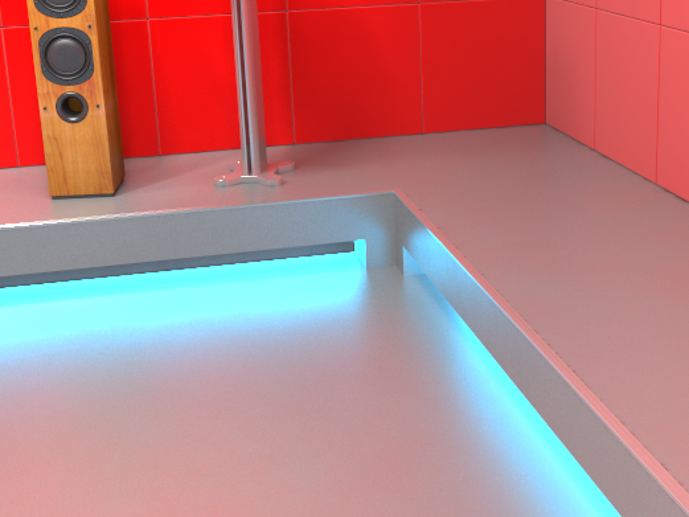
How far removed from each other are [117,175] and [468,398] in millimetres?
1593

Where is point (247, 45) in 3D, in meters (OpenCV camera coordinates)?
(-0.31, -0.69, 3.77)

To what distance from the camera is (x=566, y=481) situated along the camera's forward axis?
2.43m

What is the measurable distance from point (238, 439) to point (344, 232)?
46.1 inches

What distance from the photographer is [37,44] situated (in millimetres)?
3643

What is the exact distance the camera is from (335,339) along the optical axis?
3224mm

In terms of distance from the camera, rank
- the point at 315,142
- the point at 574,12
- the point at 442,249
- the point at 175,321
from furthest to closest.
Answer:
the point at 315,142
the point at 574,12
the point at 175,321
the point at 442,249

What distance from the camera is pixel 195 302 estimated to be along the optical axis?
3.56m

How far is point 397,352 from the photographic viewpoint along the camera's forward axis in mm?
3116

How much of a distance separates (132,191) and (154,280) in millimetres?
320

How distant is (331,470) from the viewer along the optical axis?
253cm

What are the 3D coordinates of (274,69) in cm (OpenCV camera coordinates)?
(-26, -70, 432)

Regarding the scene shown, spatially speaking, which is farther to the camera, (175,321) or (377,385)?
(175,321)

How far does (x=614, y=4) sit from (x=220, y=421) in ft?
6.50

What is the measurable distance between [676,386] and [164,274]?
2.00 m

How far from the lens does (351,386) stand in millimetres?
2926

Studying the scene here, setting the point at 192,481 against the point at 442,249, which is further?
the point at 442,249

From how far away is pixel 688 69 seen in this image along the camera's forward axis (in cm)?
334

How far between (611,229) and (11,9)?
7.30 feet

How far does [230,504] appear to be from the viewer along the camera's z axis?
7.93 feet

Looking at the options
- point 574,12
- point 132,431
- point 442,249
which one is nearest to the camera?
point 132,431

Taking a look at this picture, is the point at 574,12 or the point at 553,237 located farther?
the point at 574,12

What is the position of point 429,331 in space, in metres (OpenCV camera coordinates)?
(0.23, 0.20, 3.25)
